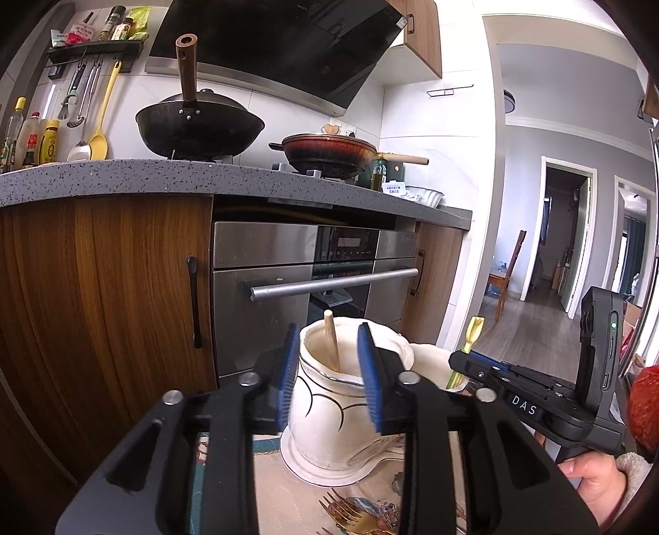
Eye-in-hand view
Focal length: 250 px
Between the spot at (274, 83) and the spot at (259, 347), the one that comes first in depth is the spot at (259, 347).
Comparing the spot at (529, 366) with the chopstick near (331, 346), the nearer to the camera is the chopstick near (331, 346).
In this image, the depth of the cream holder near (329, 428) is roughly 146 mm.
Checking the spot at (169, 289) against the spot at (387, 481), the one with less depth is the spot at (387, 481).
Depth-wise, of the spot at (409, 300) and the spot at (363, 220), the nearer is the spot at (363, 220).
